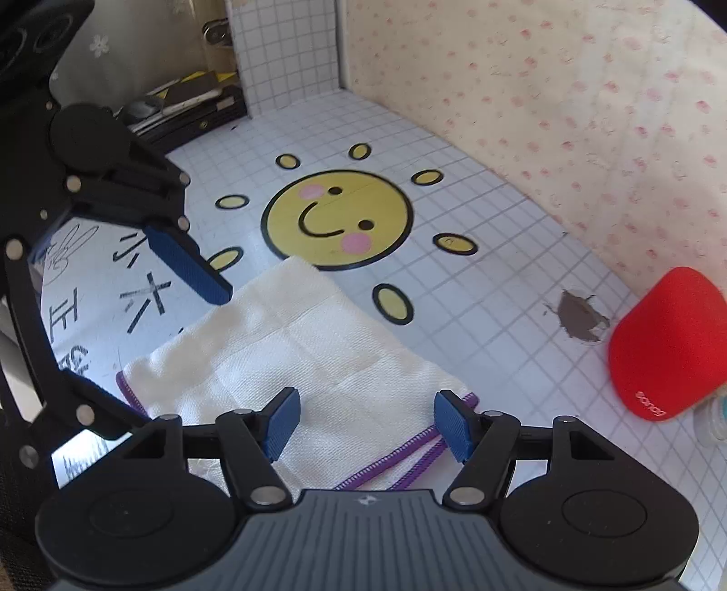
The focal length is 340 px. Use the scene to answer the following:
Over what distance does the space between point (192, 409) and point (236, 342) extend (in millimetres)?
46

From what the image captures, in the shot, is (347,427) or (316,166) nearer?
(347,427)

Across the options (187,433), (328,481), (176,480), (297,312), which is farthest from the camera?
(297,312)

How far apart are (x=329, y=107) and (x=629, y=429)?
44.4 centimetres

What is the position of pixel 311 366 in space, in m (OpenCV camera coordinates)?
(-0.029, 0.026, 0.174)

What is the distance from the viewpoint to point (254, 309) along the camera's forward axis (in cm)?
19.2

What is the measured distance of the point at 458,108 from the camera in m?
0.276

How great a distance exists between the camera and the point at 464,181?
280 millimetres

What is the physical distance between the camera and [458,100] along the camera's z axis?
0.884 feet

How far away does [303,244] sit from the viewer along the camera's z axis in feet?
0.785

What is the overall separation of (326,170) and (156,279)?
175 millimetres

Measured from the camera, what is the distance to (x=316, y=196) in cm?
26.8

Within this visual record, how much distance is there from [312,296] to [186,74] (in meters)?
0.518

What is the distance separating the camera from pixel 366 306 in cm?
21.1

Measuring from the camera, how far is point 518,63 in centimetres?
19.0

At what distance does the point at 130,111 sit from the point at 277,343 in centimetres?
41.2

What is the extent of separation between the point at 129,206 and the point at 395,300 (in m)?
0.160

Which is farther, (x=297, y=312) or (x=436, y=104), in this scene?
(x=436, y=104)

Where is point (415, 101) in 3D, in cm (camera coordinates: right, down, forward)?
(5.4, -23.4, 31.5)

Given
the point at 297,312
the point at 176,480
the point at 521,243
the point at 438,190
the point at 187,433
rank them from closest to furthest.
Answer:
the point at 176,480 < the point at 187,433 < the point at 297,312 < the point at 521,243 < the point at 438,190

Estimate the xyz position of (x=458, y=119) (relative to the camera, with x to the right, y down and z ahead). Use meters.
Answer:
(0.090, -0.194, 0.286)

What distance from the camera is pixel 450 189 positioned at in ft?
0.892

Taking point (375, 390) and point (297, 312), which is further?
point (297, 312)
